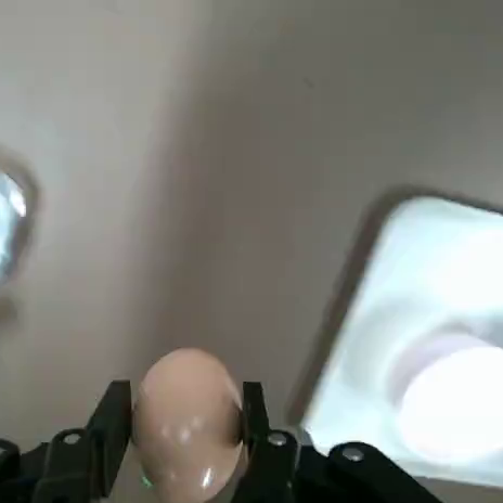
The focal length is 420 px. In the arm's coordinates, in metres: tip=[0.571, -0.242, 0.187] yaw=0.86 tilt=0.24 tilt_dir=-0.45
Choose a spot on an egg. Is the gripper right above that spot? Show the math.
Egg: at (185, 424)
Going straight down, the gripper lands at: (187, 402)
Offset right in the image ≈ 0.000 m
Offset up in the image ≈ 0.004 m
Image right, in the arm's axes = (cos(yaw), sin(yaw)) = (cos(0.86), sin(0.86)) = (0.652, 0.758)
Image up, in the arm's axes = (-sin(yaw), cos(yaw)) = (-0.758, 0.652)
Move = offset right * image right + offset up * image up = 0.000 * (0.652, 0.758) + 0.004 * (-0.758, 0.652) = (-0.003, 0.003) m
Goal = tip + move = (0.571, -0.242) + (-0.003, 0.003) = (0.568, -0.239) m
Length of the move = sqrt((-0.003)^2 + 0.003^2) = 0.004 m
Lined up (within 0.02 m)? 0.004 < 0.02, so yes
